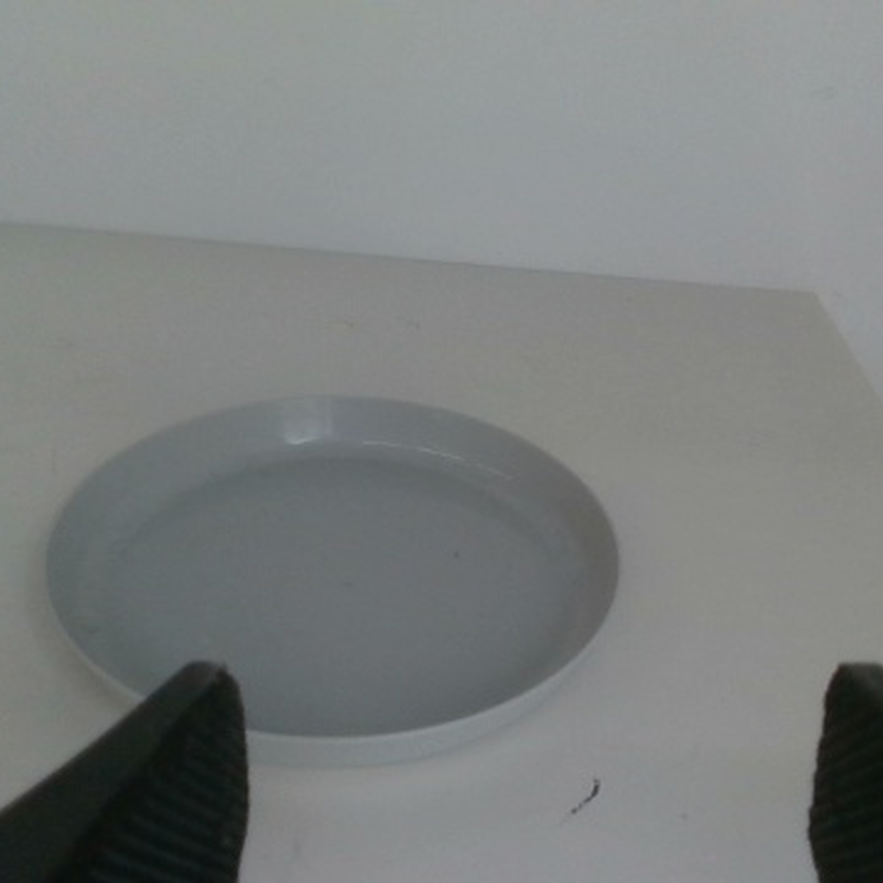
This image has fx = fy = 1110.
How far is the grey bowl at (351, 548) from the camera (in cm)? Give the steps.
Real size ≈ 18.6 cm
Opposite edges: (50, 581), (614, 581)
Size in pixels = 614 − 50 = 564 px
Distance = focal length × real size / size in pixels = 1110 × 18.6 / 564 = 36.6 cm
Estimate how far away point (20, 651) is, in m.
0.346
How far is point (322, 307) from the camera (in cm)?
58.1
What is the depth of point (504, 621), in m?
0.376
